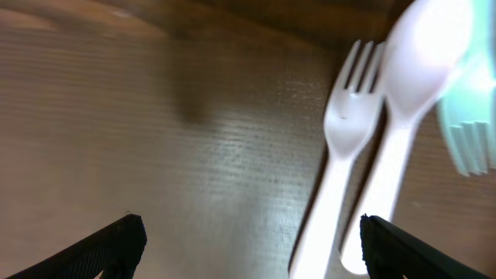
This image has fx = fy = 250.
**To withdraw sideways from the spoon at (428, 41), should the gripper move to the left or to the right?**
left

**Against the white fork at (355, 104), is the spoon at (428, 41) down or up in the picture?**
up

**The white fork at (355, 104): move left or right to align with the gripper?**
left

